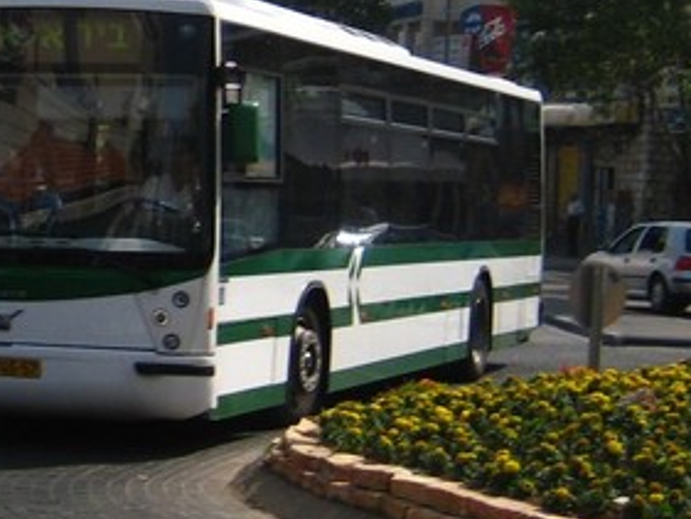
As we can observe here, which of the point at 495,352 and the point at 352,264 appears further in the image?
the point at 495,352

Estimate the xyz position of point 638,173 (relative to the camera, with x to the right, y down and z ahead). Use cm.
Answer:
(896, -266, 6533)

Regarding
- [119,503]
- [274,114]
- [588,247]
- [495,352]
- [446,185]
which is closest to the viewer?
[119,503]

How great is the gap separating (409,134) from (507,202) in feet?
12.1

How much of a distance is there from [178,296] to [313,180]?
2.36 m

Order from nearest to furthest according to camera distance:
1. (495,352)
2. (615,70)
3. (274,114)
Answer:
(274,114) → (495,352) → (615,70)

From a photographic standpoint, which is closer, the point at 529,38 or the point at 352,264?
the point at 352,264

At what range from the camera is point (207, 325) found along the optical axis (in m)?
12.6

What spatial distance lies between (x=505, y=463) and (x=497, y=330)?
10327mm

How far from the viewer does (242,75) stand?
42.9 ft

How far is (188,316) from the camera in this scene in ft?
41.0

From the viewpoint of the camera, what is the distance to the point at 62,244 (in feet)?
41.3

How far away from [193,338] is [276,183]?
5.57 ft

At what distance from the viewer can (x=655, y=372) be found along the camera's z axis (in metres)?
14.5

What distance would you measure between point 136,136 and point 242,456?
222 centimetres

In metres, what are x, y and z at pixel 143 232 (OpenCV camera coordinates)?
(-1.21, -0.16, 12.60)

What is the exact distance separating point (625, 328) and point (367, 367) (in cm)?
1503

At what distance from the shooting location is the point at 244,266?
13202 millimetres

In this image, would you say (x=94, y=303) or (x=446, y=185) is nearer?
(x=94, y=303)

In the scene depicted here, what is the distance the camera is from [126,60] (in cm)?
1272

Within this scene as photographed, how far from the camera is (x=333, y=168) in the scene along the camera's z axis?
1505cm

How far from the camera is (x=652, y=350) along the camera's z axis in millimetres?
25556

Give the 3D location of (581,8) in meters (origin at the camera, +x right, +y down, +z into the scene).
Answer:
(6.20, -6.59, 55.58)
